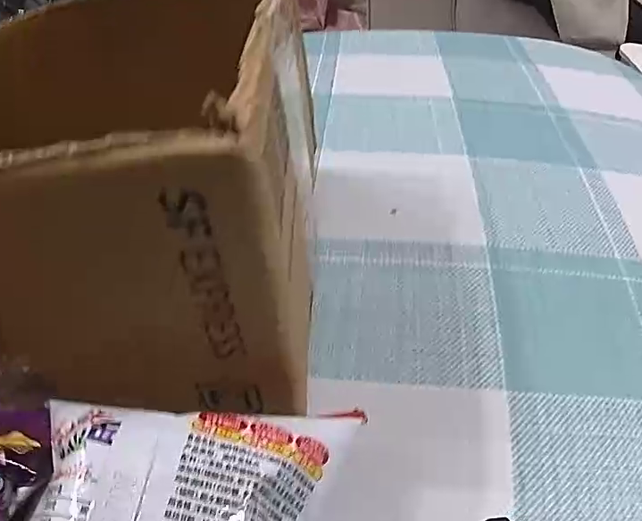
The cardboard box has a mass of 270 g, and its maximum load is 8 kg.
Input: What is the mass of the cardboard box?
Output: 270 g
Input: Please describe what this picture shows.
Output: The picture shows an open, worn cardboard box on a teal and white checked surface, with a white printed packet and part of a purple packet in front of it.
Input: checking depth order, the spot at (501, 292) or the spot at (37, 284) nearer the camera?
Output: spot at (37, 284)
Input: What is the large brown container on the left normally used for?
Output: A cardboard box is normally used for storing or shipping goods.
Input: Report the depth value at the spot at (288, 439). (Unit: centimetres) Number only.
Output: 13
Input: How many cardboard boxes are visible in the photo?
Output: There is one cardboard box visible.
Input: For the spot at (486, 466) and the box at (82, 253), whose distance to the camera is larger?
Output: spot at (486, 466)
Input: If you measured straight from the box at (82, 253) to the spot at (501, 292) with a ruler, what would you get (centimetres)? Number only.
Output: 17
